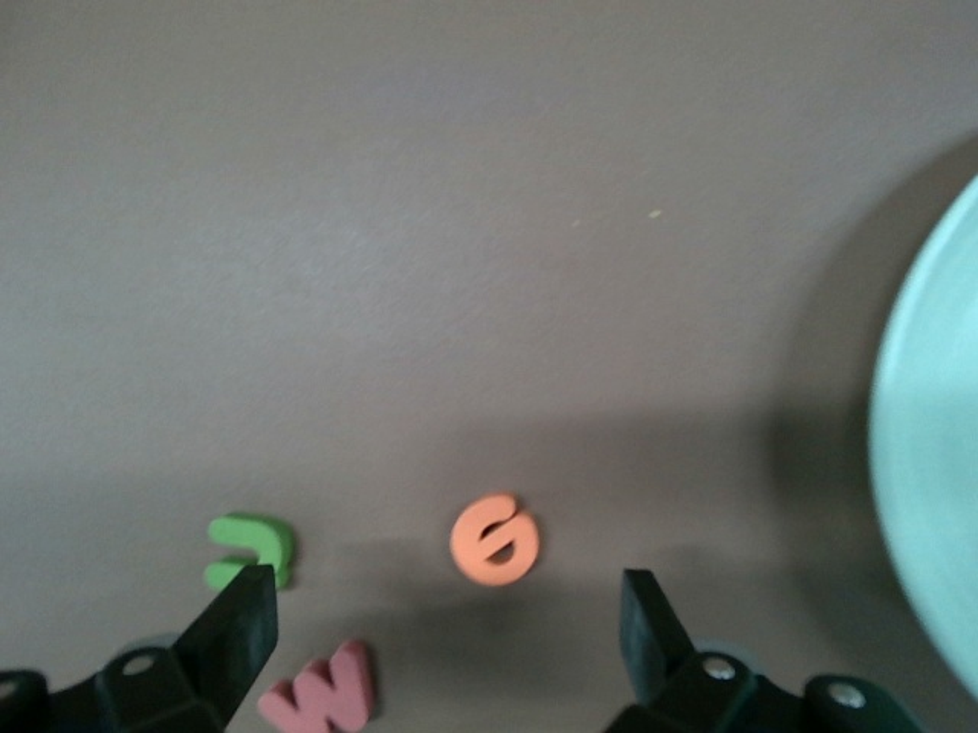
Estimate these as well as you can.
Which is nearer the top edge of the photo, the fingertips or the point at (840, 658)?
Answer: The fingertips.
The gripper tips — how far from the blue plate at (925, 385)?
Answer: About 5.5 inches.
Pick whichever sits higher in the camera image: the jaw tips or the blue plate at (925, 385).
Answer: The blue plate at (925, 385).
